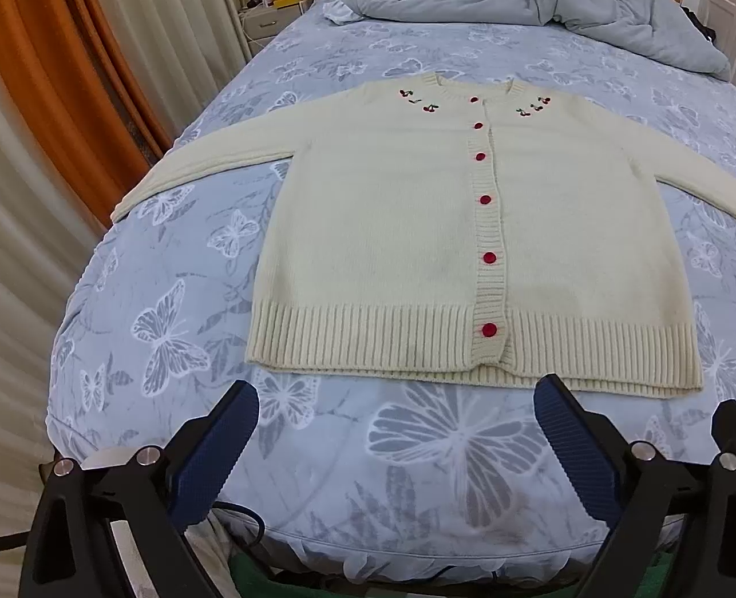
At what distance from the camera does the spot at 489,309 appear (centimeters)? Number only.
31.1

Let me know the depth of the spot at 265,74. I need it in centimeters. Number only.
69.6

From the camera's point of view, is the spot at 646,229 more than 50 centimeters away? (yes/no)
no

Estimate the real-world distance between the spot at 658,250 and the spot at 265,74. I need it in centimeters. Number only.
85.8

